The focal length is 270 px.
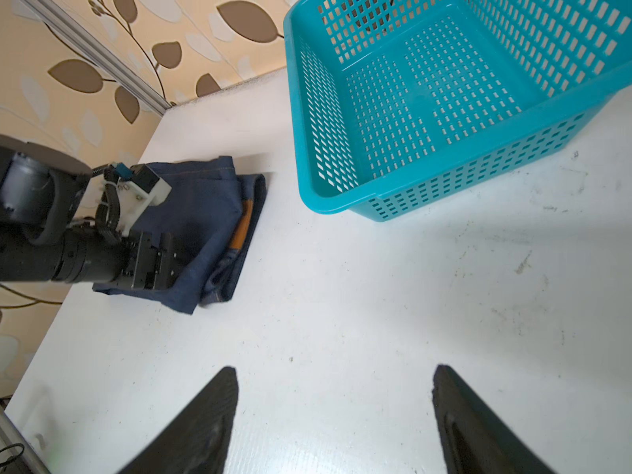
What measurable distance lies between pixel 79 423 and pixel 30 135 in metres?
0.575

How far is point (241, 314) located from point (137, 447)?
0.195 metres

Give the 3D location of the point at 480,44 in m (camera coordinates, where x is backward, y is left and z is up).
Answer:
(-0.311, -0.204, 0.224)

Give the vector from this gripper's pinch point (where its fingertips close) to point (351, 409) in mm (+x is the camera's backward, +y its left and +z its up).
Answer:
(-141, -27, -94)

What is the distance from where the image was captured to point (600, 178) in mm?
204

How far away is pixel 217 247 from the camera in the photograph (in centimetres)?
36.6

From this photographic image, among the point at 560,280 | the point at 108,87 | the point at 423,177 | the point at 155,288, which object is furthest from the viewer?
the point at 108,87

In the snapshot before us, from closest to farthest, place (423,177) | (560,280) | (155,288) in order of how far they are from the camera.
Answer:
(423,177), (560,280), (155,288)

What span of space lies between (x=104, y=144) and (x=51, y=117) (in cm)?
10.2

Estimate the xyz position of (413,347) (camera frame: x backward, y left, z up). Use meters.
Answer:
(-0.229, -0.086, -0.090)

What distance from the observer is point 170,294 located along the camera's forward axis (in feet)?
1.162

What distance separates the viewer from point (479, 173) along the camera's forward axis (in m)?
0.224

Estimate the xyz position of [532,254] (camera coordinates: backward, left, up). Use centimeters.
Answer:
(-21.0, -18.0, -1.4)

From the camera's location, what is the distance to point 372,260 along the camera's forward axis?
0.279m

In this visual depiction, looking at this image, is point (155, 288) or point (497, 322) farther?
point (155, 288)

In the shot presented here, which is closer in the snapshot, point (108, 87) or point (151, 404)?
point (151, 404)

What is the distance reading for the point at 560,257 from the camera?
0.655 ft

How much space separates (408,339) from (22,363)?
2.775 ft

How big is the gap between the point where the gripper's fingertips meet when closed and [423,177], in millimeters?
133

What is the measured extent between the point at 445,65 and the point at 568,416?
1.166ft

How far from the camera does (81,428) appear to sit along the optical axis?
405 millimetres

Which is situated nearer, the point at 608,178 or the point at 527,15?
the point at 608,178

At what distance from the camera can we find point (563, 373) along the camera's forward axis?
17.6cm

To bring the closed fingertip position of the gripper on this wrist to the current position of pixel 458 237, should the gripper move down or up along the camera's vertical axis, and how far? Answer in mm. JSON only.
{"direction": "up", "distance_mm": 48}

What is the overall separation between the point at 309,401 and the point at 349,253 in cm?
14.2

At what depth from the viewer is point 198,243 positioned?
40.9 centimetres

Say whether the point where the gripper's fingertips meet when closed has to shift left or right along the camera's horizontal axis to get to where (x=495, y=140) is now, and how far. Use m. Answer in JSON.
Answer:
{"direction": "right", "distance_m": 0.107}
